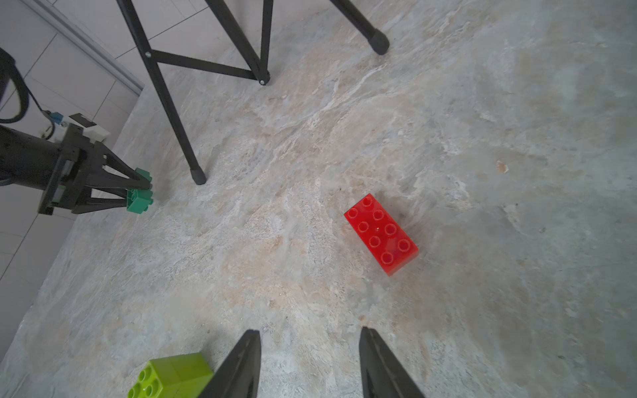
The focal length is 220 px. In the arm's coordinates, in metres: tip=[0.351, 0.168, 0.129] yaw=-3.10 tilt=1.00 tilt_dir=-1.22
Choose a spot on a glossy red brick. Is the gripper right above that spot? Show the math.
Glossy red brick: pixel (381, 234)
Where the gripper would land: (367, 335)
Gap right in the picture ≈ 0.025 m
Gap up in the picture ≈ 0.072 m
Picture right, in the arm's axes = (cos(yaw), sin(yaw)) = (cos(-3.10), sin(-3.10)) = (-0.999, -0.042)
Picture up, in the arm's axes = (-sin(yaw), cos(yaw)) = (0.042, -0.999)
Move = gap right × picture right + gap up × picture up = 0.025 × (-0.999, -0.042) + 0.072 × (0.042, -0.999) = (-0.022, -0.073) m
Goal = tip + move = (0.351, 0.168) + (-0.022, -0.073) = (0.329, 0.095) m
Distance to move = √((-0.022)² + (-0.073)²) = 0.076 m
Lined up (within 0.02 m)? 0.076 ≥ 0.02, so no
